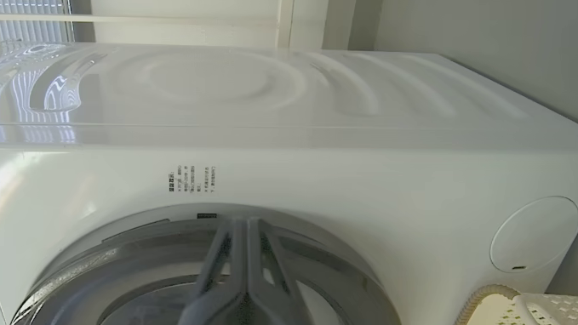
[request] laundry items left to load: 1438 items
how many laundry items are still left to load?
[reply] there are 1438 items left to load.
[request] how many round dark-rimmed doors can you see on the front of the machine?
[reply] there's just one.
[request] Check which of pixel (241, 34) and the white washing machine at (285, 179) is farther from the camera. Answer in JSON.
[reply] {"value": "pixel (241, 34)"}
[request] Please report the distance between the lens and pixel (59, 34). (Unit: cm) Answer in JSON.
[reply] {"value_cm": 108.7}
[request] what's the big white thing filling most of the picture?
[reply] that's a white front-loading washing machine.
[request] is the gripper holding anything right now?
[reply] no, there's nothing visible held in the gripper.
